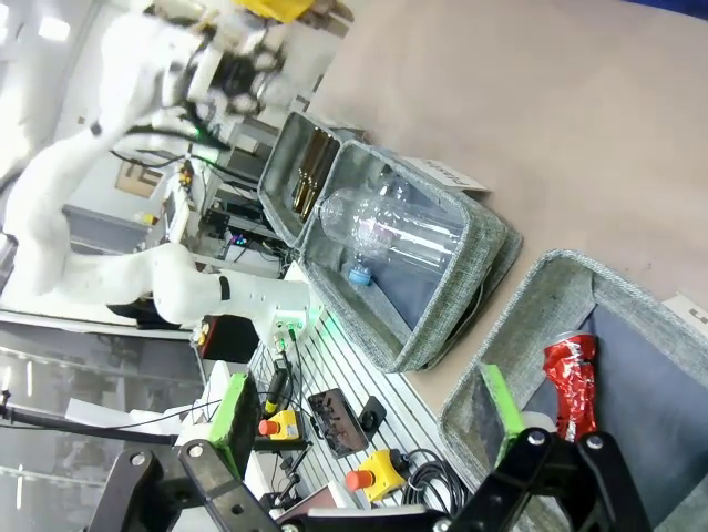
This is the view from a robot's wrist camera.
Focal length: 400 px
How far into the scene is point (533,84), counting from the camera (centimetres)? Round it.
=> 46 centimetres.
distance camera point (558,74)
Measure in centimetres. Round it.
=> 43 centimetres.
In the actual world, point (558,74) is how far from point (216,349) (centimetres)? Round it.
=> 235 centimetres.
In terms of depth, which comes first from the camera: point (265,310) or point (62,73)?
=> Point (265,310).
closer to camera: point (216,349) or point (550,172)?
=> Point (550,172).
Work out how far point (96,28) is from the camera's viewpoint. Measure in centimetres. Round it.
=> 351 centimetres.
